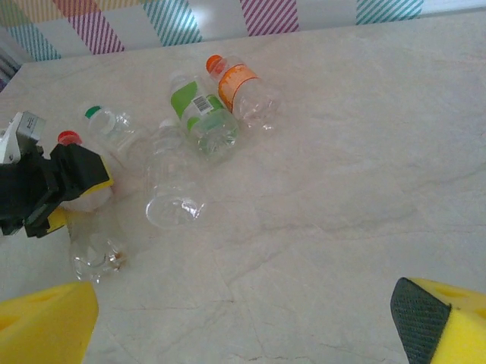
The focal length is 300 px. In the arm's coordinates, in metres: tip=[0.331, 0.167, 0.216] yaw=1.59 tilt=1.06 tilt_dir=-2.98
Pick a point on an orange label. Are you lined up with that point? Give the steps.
Orange label: at (238, 73)
Going straight down, the gripper lands at: (300, 348)
Gap right in the image ≈ -0.037 m
Gap up in the image ≈ 0.300 m
Image right, in the arm's axes = (cos(yaw), sin(yaw)) = (cos(1.59), sin(1.59)) = (-0.019, 1.000)
Image up, in the arm's axes = (-sin(yaw), cos(yaw)) = (-1.000, -0.019)
Move = gap right × image right + gap up × image up = -0.037 × (-0.019, 1.000) + 0.300 × (-1.000, -0.019) = (-0.299, -0.043) m
Goal = tip + move = (0.331, 0.167) + (-0.299, -0.043) = (0.032, 0.124) m
Distance to move = √((-0.299)² + (-0.043)²) = 0.302 m
Lined up (within 0.02 m)? 0.302 ≥ 0.02, so no
